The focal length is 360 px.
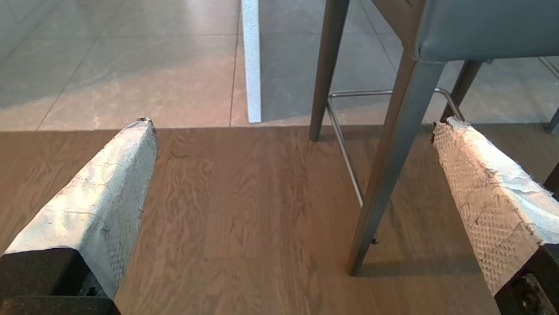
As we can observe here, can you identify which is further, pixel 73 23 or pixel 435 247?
pixel 73 23

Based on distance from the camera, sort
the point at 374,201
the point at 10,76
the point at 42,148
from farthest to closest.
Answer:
the point at 10,76 → the point at 42,148 → the point at 374,201

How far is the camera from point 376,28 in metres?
1.518

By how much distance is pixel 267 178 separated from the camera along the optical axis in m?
0.939

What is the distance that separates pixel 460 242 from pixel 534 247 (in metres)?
0.859

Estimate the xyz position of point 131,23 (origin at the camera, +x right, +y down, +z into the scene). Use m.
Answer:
(-0.653, -0.591, 1.529)

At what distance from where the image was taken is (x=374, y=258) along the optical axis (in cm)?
79.7

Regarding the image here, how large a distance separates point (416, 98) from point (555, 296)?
15.59 inches

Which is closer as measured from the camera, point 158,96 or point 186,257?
point 186,257

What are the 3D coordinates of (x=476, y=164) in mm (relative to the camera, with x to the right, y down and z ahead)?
(52, 2, 95)

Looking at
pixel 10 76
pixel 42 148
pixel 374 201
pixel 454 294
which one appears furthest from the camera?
pixel 10 76

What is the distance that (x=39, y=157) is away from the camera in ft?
3.167

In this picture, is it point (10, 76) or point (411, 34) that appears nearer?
point (411, 34)

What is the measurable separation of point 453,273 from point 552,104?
2.580ft

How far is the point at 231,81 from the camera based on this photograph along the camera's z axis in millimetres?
1234

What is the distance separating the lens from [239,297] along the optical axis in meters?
0.726

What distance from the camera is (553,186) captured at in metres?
0.623

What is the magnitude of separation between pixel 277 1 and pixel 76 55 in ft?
2.991

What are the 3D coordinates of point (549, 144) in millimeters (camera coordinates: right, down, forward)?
(786, -39, 1060)

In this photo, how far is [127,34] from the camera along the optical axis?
4.782ft

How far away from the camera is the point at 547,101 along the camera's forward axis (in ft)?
3.932

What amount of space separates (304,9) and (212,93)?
729 millimetres

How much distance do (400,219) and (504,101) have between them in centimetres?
65.2
